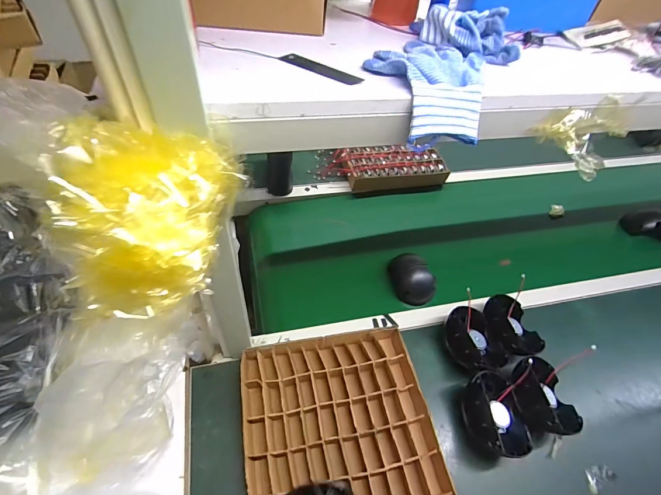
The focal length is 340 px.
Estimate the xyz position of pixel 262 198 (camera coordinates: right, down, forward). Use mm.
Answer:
(-197, -143, 974)

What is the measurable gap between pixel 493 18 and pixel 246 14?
30.0 centimetres

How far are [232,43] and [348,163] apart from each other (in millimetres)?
647

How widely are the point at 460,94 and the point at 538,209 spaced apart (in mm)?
864

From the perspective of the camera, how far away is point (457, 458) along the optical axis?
2.054ft

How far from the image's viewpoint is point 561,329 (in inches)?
31.60

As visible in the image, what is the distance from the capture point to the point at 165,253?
0.189 metres

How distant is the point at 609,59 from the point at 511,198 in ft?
2.033

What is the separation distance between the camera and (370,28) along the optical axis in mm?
490

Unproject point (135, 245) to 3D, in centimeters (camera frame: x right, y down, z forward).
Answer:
(-10.5, -0.1, 17.9)

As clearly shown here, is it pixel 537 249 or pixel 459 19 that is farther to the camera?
pixel 537 249

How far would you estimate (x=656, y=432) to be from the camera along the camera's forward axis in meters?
0.661

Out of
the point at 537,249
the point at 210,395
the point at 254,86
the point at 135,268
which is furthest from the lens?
the point at 537,249

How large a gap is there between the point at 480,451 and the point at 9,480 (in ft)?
2.381

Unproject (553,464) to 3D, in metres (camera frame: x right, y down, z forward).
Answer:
(0.389, 0.380, 0.616)

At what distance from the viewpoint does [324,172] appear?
103.7 cm

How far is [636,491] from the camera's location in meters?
0.600

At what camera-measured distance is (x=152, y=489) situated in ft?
1.660

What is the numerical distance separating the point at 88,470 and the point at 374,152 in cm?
97.9

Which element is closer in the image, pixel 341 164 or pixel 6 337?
pixel 6 337

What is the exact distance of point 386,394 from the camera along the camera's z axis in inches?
24.61

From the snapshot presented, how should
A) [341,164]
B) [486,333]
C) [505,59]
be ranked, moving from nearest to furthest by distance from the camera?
[505,59] < [486,333] < [341,164]
